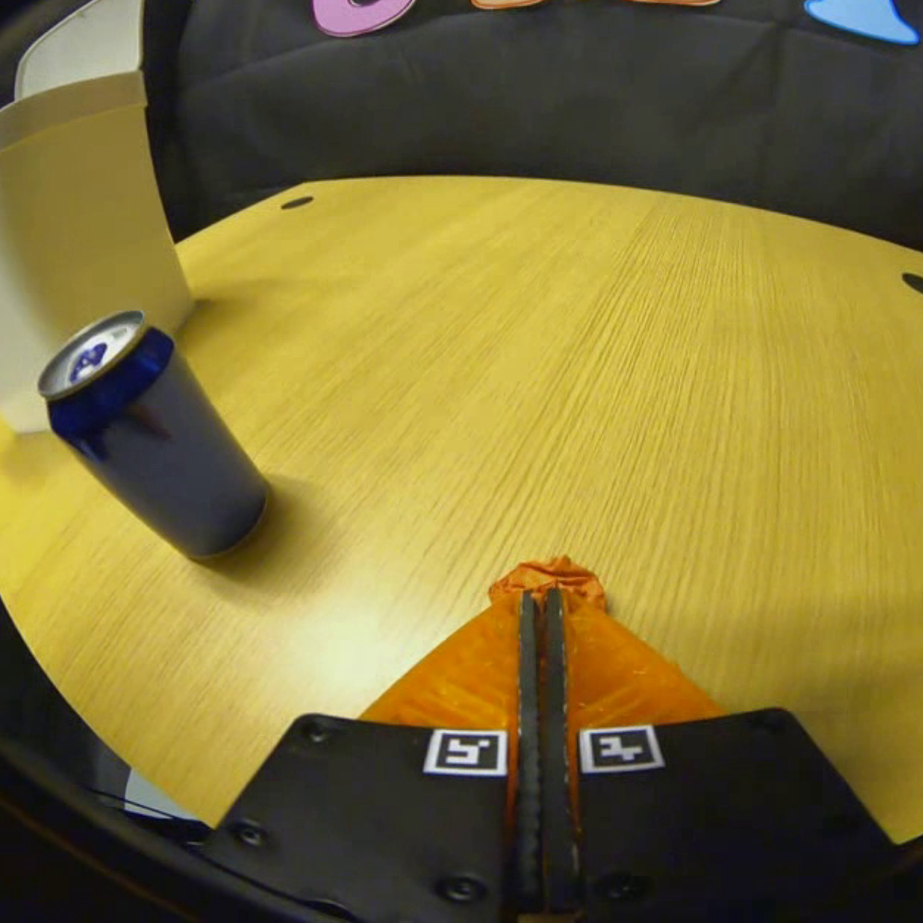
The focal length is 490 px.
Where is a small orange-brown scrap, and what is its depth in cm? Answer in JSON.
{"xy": [549, 574], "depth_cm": 16.1}
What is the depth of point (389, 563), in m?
0.18
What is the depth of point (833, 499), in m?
0.19
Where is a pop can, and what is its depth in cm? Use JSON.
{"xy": [137, 420], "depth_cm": 12.2}
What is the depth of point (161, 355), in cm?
12.9
